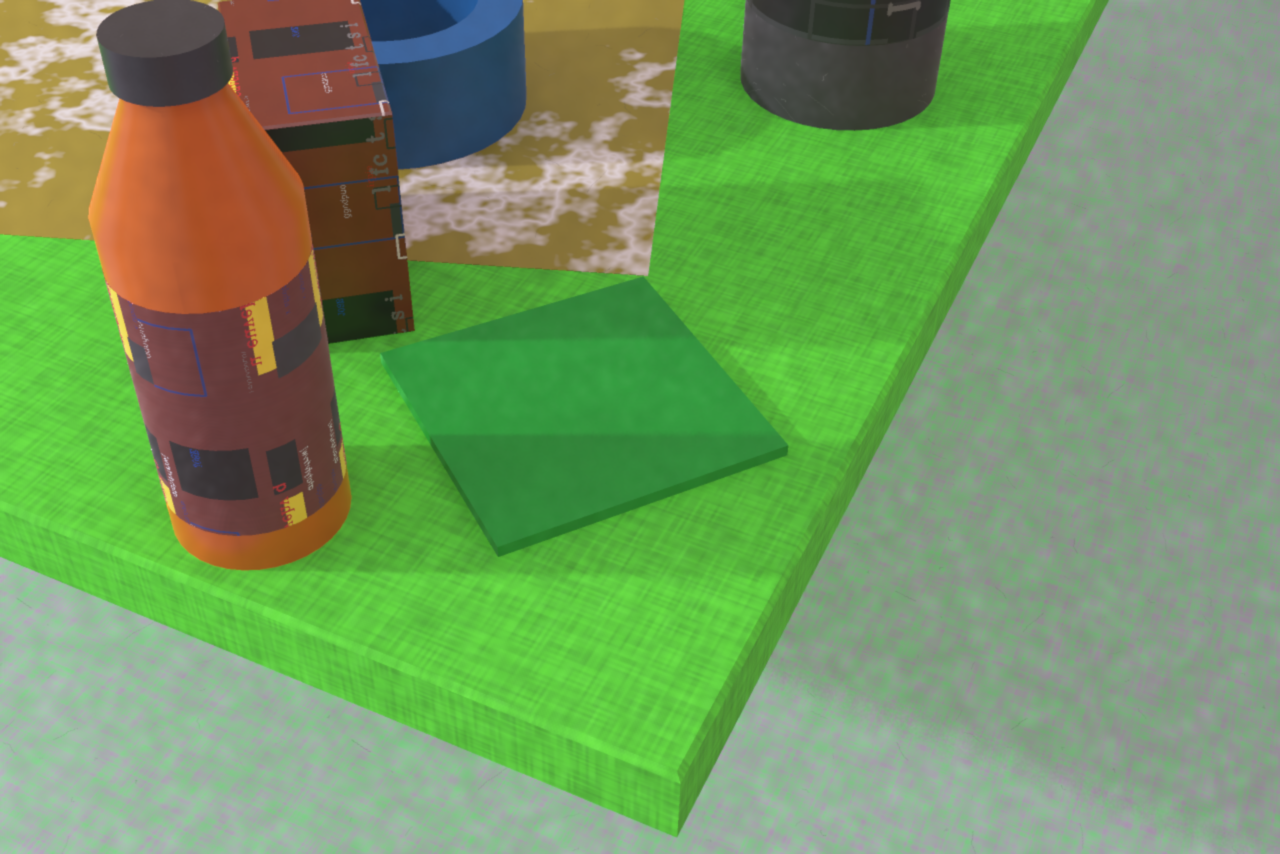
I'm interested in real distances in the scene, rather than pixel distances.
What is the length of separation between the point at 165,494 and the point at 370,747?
0.725 metres

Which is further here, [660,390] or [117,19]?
[660,390]

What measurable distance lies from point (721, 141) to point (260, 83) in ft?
0.712

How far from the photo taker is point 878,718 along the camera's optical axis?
1160 mm

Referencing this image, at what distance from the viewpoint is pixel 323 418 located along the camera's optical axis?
43.2 centimetres

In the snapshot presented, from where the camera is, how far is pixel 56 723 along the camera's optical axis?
114.2 cm

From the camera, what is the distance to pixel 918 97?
25.46 inches

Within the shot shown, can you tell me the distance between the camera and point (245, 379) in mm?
401

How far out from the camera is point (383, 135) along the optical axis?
1.571 feet

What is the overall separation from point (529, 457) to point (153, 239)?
0.150 metres

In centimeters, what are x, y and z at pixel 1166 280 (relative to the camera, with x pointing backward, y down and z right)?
(-159.6, -15.7, 56.3)

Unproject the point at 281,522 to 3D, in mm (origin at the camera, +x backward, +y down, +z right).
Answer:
(-438, 28, -105)

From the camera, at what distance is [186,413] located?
1.334ft

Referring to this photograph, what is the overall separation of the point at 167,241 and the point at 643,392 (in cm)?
18.3

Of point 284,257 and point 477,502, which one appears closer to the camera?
point 284,257

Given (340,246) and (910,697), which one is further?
(910,697)

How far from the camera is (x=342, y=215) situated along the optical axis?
494mm
